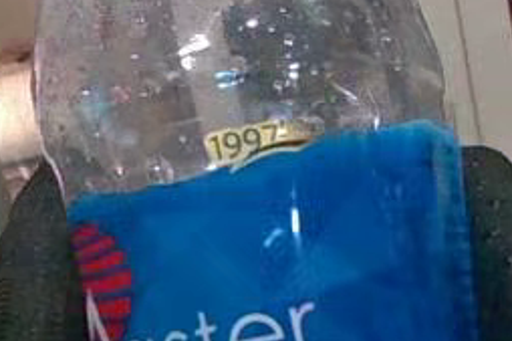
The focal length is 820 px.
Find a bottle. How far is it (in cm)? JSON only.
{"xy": [250, 146], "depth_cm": 7.2}
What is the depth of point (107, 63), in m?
0.081
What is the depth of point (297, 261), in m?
0.068
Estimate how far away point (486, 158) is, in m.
0.090
